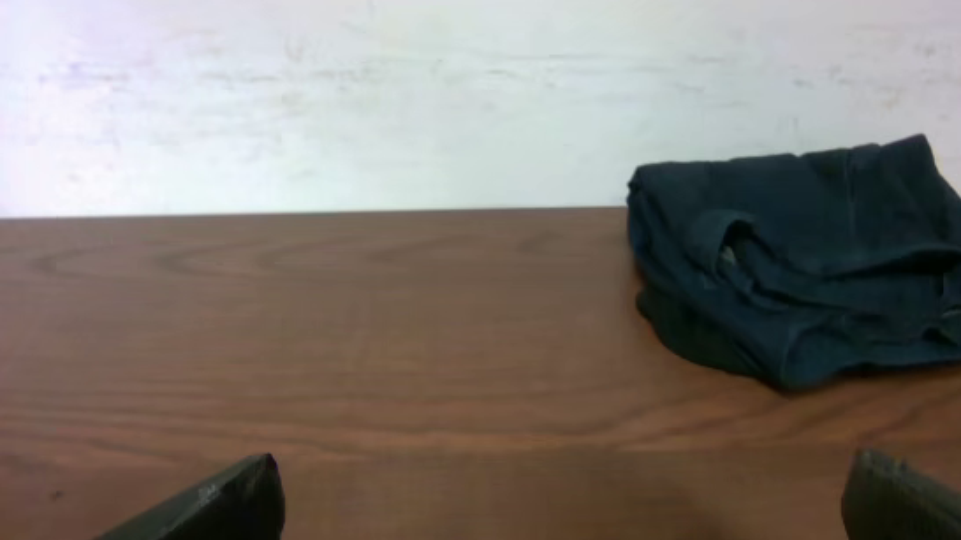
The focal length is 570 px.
> How far ahead, along the approach direction, is the garment at x=822, y=266 from the gripper fingers?
[A] 432 mm [B] 293 mm
[B]
> What lateral correction lines the TCP up with the garment at x=822, y=266?
[A] left 180 mm [B] right 180 mm
[B]
